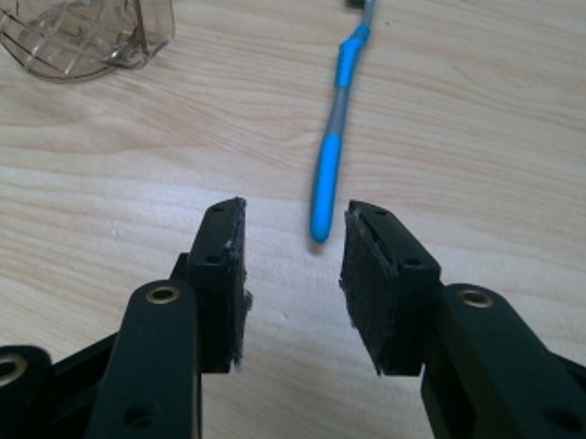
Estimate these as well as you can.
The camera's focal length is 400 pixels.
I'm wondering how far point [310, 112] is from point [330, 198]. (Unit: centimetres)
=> 6 centimetres
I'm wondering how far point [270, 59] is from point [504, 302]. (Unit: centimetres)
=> 18 centimetres
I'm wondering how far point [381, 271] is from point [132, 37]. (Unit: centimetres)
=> 17 centimetres
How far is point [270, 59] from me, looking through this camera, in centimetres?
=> 21 centimetres
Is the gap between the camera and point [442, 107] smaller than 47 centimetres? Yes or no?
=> Yes
